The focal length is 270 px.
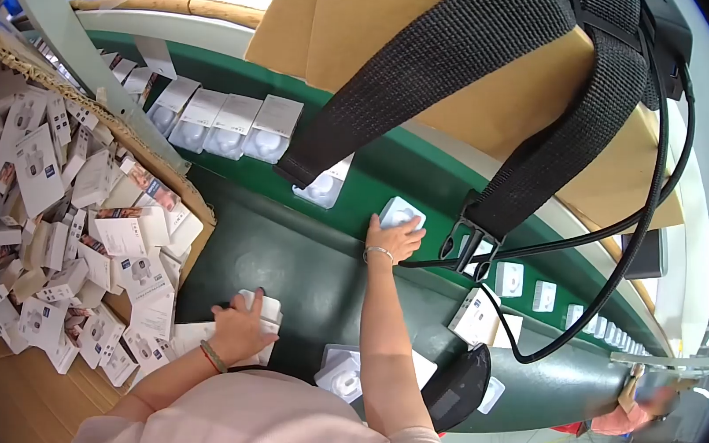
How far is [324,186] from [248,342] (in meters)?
0.332

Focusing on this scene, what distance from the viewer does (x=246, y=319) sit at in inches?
15.79

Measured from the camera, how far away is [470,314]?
56.0 cm

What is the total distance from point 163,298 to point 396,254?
0.445 metres

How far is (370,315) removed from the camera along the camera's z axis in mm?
396

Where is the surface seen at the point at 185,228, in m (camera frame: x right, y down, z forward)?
(-0.321, 0.013, 0.443)

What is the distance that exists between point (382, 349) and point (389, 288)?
0.112 meters

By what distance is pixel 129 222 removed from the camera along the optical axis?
0.329 meters

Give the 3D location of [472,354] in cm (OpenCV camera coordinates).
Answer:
(28.2, 31.4, 54.5)

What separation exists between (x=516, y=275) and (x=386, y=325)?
460 millimetres

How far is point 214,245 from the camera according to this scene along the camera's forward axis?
1.632 ft

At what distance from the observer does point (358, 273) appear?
56.2 cm

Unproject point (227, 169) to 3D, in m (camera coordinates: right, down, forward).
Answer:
(-0.265, -0.111, 0.517)

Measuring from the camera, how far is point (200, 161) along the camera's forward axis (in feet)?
1.652

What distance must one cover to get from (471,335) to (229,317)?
1.695ft

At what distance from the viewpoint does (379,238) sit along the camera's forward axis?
514mm

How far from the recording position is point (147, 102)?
482 mm
